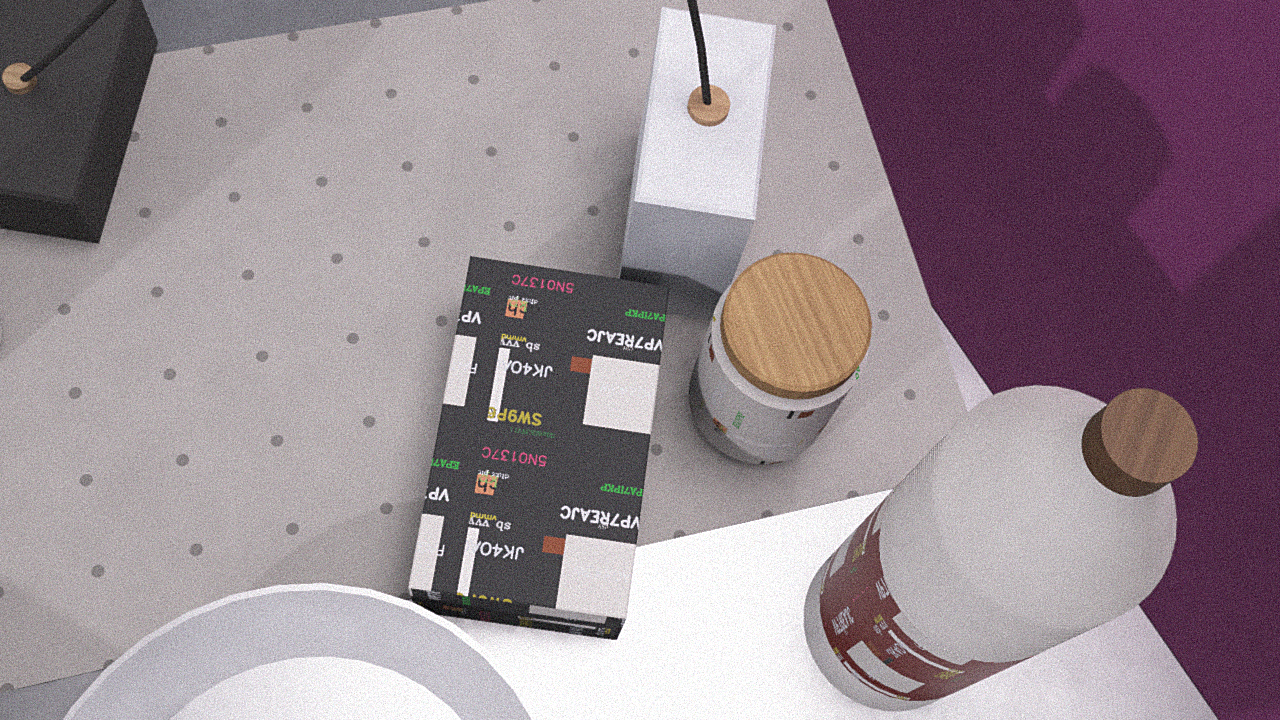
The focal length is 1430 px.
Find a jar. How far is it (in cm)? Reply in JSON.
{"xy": [779, 357], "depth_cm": 64.5}
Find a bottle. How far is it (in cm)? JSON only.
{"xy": [1002, 544], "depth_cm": 47.9}
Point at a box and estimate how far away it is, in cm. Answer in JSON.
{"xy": [541, 450], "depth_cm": 67.5}
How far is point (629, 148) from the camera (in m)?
0.80
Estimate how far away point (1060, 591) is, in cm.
47.9
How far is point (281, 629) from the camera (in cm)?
67.2
